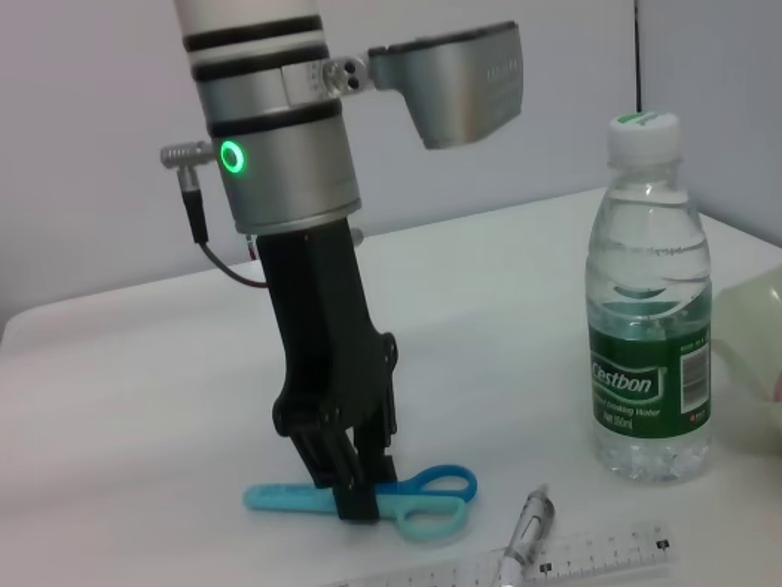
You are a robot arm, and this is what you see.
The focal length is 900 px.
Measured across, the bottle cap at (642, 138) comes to 3 cm.
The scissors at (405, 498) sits 45 cm from the camera.
